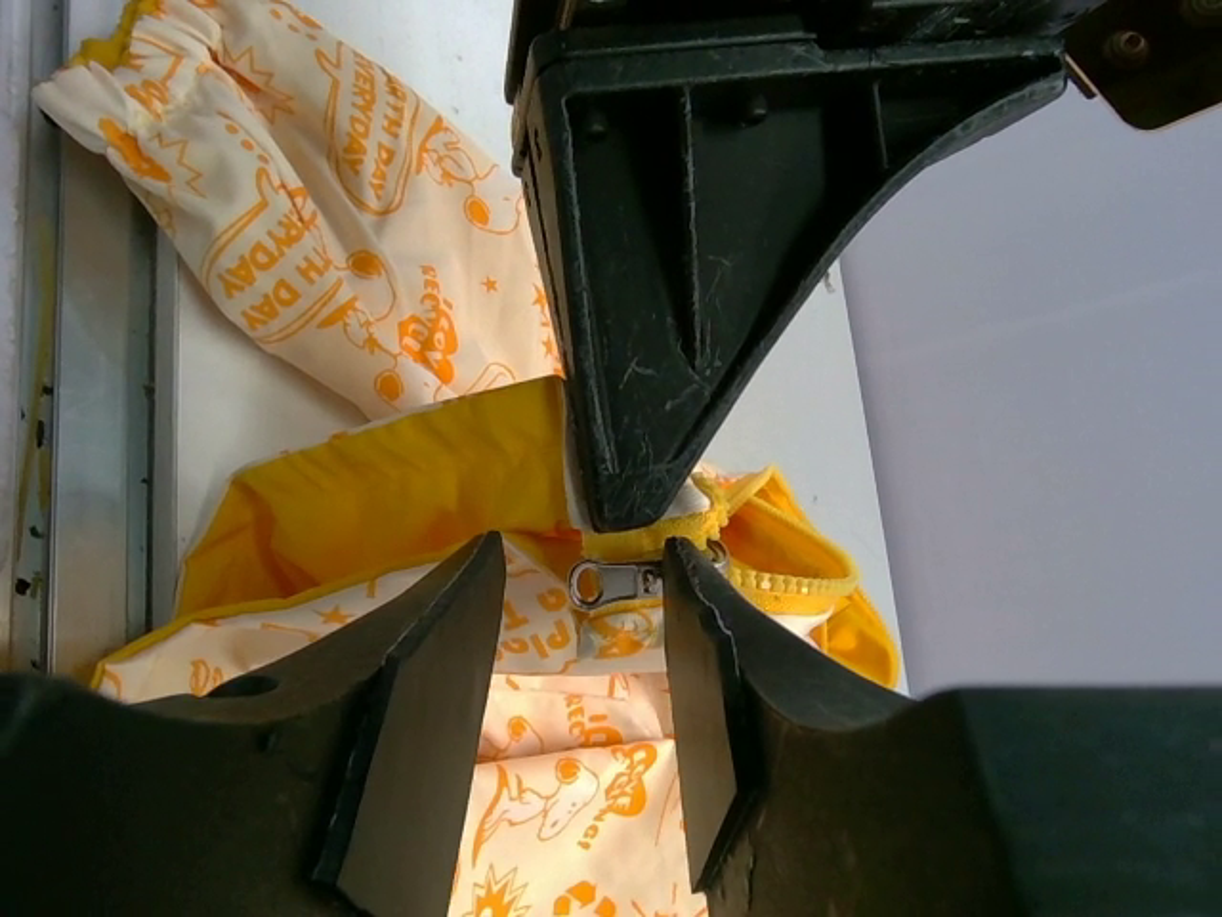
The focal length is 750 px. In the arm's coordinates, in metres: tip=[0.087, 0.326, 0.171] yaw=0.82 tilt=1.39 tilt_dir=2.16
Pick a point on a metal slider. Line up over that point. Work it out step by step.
Metal slider: at (596, 583)
Where the gripper would land: (294, 614)
Error right in the picture ≈ 0.013 m
Error up in the picture ≈ -0.003 m
Picture right, in the arm's axes = (cos(yaw), sin(yaw)) = (cos(0.82), sin(0.82)) = (0.682, 0.731)
Picture up, in the arm's axes = (-sin(yaw), cos(yaw)) = (-0.731, 0.682)
Move = error right × picture right + error up × picture up = 0.013 × (0.682, 0.731) + (-0.003) × (-0.731, 0.682) = (0.011, 0.007) m
New position = tip + move = (0.087, 0.326) + (0.011, 0.007) = (0.098, 0.333) m
Distance to move = √(0.011² + 0.007²) = 0.013 m
Lined up before moving (within 0.02 m)? 0.013 < 0.02, so yes
